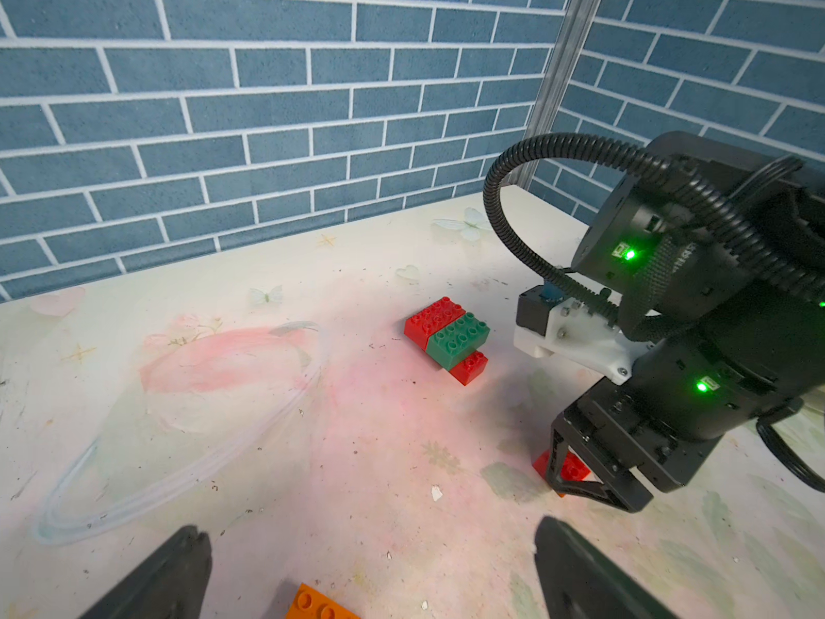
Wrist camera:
Question: When the red studded plastic brick at (435, 316) is pulled away from the orange brick at (308, 600), which side of the red studded plastic brick at (435, 316) goes last, right or left?
Answer: left

Question: Suppose one were moved onto the camera's line of sight to the other, both keeping their distances. Which of the green brick at (463, 336) or the orange brick at (308, 600) would be blocked?
Answer: the green brick

Question: If the photo is flipped horizontally, on which side of the red studded plastic brick at (435, 316) would the orange brick at (308, 600) appear: right or left?
Answer: right

Question: To place a caption next to the green brick at (463, 336) inside the gap between the green brick at (463, 336) and the gripper, should it sit to the left or right of the green brick at (463, 336)?
Answer: left

Question: If this photo were converted to a disparity image with closer points shown lighter, which would be lighter, the green brick at (463, 336) or the orange brick at (308, 600)?
Answer: the orange brick

